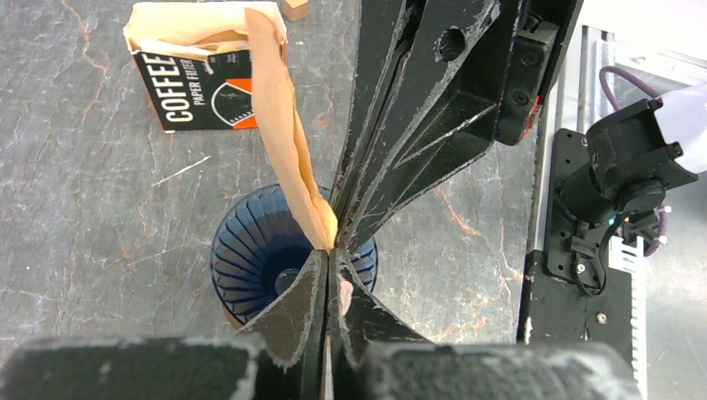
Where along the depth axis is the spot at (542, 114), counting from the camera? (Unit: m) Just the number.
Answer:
0.578
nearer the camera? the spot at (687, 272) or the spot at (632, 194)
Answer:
spot at (632, 194)
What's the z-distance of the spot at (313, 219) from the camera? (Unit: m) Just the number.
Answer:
0.143
